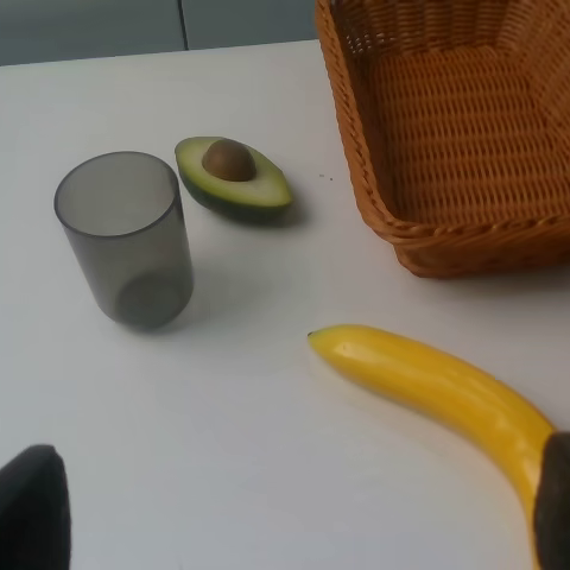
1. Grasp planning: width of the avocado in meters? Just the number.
0.051
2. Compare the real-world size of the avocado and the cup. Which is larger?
cup
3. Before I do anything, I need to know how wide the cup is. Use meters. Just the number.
0.064
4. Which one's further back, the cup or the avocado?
avocado
